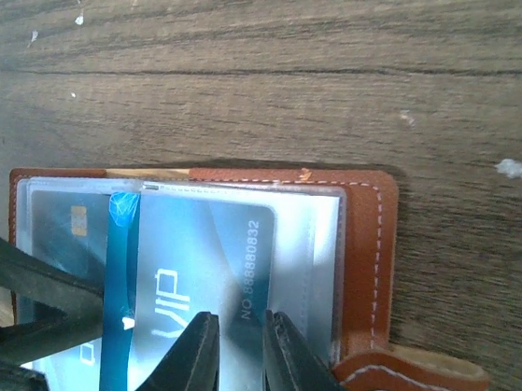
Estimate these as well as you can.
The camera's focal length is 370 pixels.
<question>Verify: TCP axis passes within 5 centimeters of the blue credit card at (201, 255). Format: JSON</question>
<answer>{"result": true}</answer>
